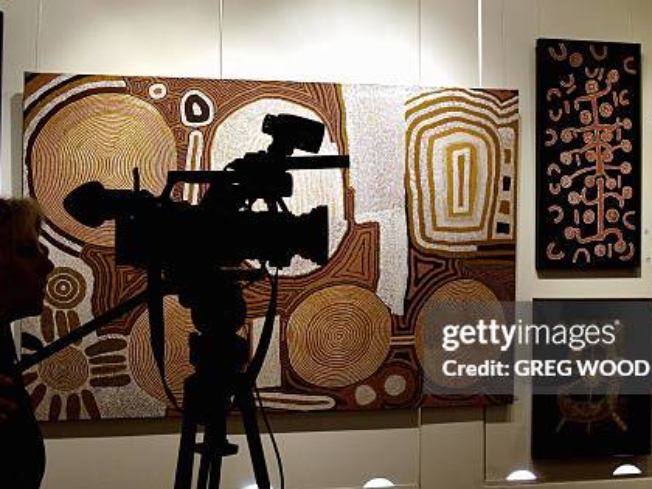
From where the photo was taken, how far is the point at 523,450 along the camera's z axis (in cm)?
216

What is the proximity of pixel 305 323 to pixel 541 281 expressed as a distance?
595mm

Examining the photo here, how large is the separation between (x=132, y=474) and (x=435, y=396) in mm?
711

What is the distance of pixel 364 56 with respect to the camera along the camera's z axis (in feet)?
6.90

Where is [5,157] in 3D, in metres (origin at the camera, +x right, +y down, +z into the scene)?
(-0.69, -0.19, 1.94)

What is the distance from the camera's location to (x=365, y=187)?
206cm

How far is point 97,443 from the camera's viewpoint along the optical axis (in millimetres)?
1966

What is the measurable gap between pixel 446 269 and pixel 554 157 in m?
0.39

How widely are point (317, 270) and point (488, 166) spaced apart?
0.48m

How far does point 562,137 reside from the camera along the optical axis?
2.17 metres

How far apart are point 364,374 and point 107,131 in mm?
790

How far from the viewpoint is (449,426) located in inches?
83.4

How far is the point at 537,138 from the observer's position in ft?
7.09

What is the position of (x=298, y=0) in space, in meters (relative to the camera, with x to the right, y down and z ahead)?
(-0.06, -0.57, 2.08)

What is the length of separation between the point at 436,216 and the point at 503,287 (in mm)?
236

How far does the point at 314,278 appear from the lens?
2.04 m

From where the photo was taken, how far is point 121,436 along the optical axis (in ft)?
6.49

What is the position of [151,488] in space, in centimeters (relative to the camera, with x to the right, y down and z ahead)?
(-39, 54, 198)
